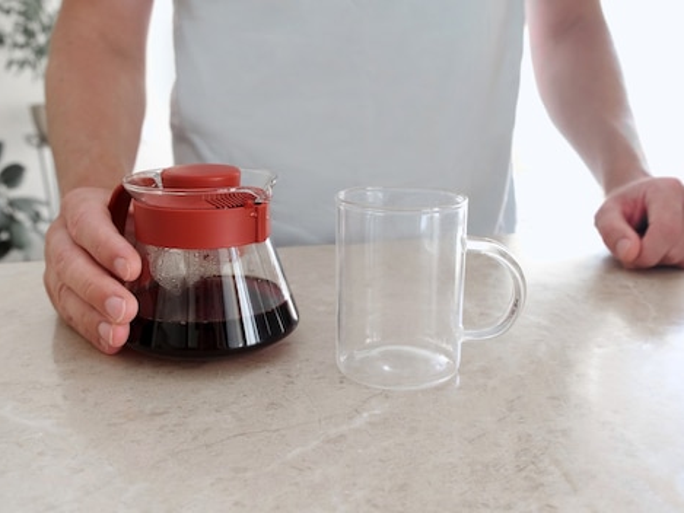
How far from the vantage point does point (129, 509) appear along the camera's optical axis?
0.43 meters

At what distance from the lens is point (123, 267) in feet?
1.95

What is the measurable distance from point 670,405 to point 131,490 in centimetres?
38

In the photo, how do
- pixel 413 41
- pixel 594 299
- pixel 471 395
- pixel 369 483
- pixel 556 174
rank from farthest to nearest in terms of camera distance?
pixel 556 174
pixel 413 41
pixel 594 299
pixel 471 395
pixel 369 483

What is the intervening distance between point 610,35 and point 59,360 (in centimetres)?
99

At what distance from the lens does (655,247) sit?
2.90ft

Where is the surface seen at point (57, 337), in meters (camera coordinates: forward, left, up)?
(0.68, 0.25, -0.07)

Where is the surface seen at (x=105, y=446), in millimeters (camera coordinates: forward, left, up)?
(491, 151, -122)

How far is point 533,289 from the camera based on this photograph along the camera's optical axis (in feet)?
2.71

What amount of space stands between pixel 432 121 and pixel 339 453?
719mm

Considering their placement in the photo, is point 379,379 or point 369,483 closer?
point 369,483

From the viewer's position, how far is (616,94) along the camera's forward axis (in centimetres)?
117

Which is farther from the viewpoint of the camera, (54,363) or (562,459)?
(54,363)

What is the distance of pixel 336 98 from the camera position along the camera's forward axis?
1.07m

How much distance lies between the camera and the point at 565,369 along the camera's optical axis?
62cm

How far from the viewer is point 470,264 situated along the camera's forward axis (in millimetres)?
911

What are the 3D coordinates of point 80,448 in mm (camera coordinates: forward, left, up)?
(490, 166, -122)

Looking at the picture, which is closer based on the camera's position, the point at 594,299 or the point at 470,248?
the point at 470,248

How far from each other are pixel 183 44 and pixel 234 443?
742 millimetres

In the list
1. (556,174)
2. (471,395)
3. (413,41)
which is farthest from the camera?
(556,174)

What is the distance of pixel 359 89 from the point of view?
108cm

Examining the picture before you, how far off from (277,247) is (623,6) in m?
2.58

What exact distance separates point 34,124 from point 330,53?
1.79m
